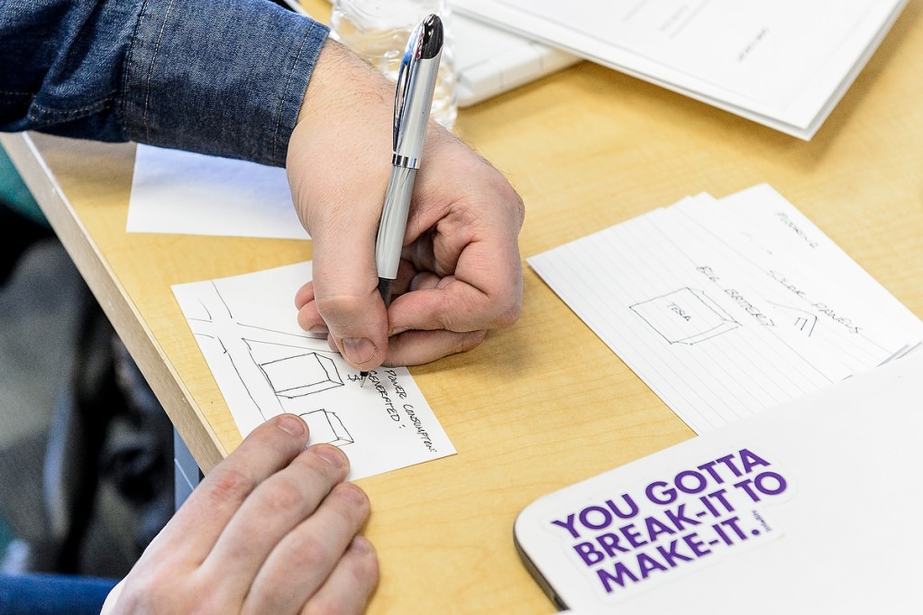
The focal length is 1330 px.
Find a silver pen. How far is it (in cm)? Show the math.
Location: (407, 145)
Edges: (362, 383), (432, 14)
Span in pixels = √((432 − 362)² + (383 − 14)²) = 376 px
Physical span ≈ 13.2 cm
Distance from the camera = focal length × physical span / span in pixels = 1330 × 13.2 / 376 = 46.7 cm
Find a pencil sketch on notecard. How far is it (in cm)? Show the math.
Location: (306, 374)
Edges: (177, 285), (436, 457)
Span in pixels = √((436 − 177)² + (457 − 285)²) = 311 px
Physical span ≈ 11.4 cm
Distance from the camera = focal length × physical span / span in pixels = 1330 × 11.4 / 311 = 48.8 cm
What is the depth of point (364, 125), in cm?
50.9
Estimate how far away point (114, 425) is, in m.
0.690
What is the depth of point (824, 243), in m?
0.551
